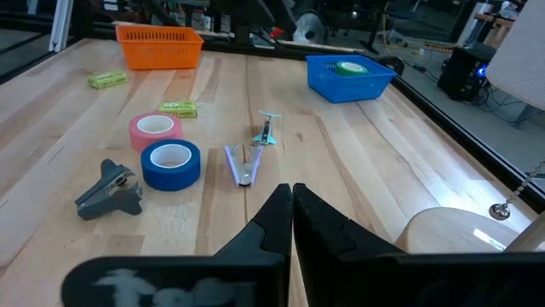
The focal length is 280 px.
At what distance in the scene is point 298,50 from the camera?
71.7 centimetres

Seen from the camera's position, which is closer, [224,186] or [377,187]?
[224,186]

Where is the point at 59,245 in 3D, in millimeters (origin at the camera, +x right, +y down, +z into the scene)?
(-171, 75, 222)

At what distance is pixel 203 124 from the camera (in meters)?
0.40

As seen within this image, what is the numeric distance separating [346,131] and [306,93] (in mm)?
141

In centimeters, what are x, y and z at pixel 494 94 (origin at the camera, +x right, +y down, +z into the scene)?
(249.4, -65.0, 304.6)

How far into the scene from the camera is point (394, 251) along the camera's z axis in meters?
0.06

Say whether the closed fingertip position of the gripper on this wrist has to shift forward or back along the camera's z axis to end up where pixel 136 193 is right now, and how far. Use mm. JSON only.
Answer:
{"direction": "forward", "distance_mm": 138}

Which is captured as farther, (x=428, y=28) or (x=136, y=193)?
(x=428, y=28)

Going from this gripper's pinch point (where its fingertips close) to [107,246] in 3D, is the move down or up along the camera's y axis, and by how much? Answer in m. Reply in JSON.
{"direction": "down", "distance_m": 0.058}

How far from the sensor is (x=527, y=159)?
2126 mm

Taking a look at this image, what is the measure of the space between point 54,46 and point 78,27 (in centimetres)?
10.1

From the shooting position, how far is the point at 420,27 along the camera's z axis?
154.92 inches

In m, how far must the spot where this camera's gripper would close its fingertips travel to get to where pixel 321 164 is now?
0.26

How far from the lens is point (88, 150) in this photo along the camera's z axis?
12.58 inches

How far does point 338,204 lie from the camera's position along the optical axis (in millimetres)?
302

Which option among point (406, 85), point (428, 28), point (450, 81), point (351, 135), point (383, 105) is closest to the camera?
point (351, 135)

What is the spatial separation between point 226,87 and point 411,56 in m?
3.86

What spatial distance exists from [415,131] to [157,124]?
1.330ft

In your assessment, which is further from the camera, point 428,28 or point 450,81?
point 428,28

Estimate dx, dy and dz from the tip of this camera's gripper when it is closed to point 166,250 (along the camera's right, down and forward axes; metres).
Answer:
(-0.097, 0.063, 0.122)

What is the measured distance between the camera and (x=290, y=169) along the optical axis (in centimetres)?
34.1

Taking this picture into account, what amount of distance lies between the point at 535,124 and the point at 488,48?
93.9 cm

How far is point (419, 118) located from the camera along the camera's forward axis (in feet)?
1.68

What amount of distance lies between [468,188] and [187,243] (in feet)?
1.16

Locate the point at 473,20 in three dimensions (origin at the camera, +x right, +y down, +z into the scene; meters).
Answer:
(2.482, -1.621, 3.349)

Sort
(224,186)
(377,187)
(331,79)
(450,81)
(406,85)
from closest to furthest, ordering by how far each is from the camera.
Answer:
(224,186) < (377,187) < (331,79) < (406,85) < (450,81)
